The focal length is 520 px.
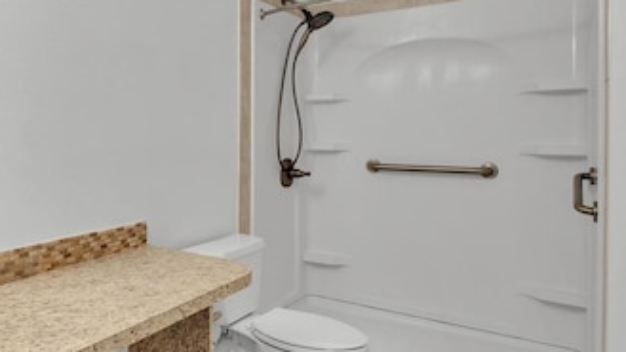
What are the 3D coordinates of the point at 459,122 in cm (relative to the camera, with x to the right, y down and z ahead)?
(74, -30, 298)

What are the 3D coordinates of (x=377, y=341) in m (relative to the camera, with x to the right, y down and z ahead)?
(0.29, 0.83, 2.84)

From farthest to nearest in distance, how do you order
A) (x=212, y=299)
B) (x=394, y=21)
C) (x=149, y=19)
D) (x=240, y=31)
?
1. (x=394, y=21)
2. (x=240, y=31)
3. (x=149, y=19)
4. (x=212, y=299)

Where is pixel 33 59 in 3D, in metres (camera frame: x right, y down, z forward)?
(-0.85, -0.35, 1.42)

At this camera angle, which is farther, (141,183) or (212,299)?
(141,183)

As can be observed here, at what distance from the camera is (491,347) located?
287 centimetres

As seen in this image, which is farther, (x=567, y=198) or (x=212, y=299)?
(x=567, y=198)

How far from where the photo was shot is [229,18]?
241 cm

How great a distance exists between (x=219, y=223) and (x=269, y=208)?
51 centimetres

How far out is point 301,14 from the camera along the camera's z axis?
3.03 meters

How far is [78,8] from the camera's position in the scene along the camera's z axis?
157 cm

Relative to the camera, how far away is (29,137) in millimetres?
1432

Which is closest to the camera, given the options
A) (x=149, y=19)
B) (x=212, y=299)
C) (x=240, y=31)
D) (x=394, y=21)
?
(x=212, y=299)

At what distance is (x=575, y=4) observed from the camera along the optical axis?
107 inches

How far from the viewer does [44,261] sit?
4.86ft

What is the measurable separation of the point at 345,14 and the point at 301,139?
800mm

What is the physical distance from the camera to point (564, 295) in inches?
110

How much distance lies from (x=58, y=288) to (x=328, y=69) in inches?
88.6

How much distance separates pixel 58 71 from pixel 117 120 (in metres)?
0.31

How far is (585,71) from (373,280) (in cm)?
149

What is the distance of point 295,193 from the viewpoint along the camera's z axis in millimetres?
3170

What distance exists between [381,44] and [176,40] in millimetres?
1407
